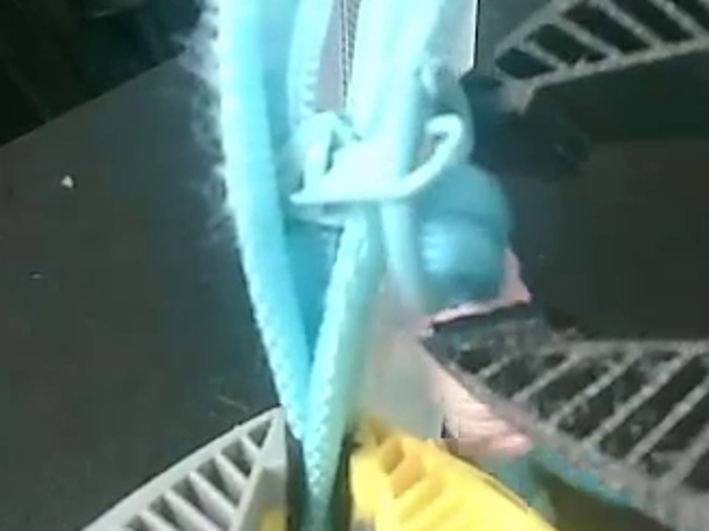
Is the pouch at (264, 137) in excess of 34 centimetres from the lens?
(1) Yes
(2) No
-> (2) No
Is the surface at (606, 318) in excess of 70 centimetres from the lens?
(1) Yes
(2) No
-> (2) No
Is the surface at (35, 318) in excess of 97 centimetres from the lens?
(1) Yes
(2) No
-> (2) No
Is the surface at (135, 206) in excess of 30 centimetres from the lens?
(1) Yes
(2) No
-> (1) Yes
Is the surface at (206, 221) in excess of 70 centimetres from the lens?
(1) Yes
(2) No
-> (2) No
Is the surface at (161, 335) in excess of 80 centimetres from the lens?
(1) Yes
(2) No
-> (2) No
